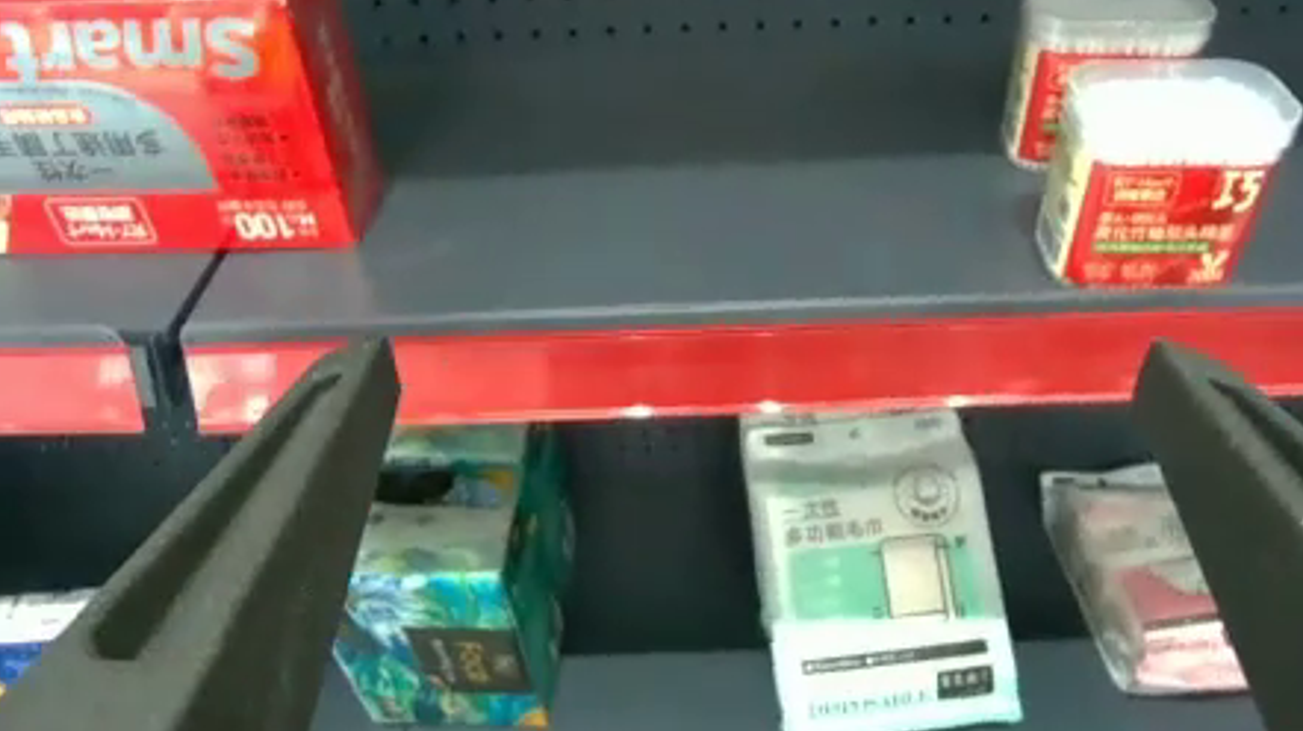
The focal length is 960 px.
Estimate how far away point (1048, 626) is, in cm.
77.9
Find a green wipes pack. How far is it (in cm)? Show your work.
Pixel: (874, 558)
Endpoints: (760, 587), (991, 554)
Apparent size = √((991 - 760)² + (587 - 554)²) = 233 px
Physical size ≈ 17.6 cm
Depth = focal length · physical size / apparent size = 960 · 17.6 / 233 = 72.5 cm
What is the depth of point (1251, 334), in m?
0.41
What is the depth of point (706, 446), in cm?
83.4
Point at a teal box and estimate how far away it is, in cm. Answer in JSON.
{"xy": [449, 632], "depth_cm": 61.6}
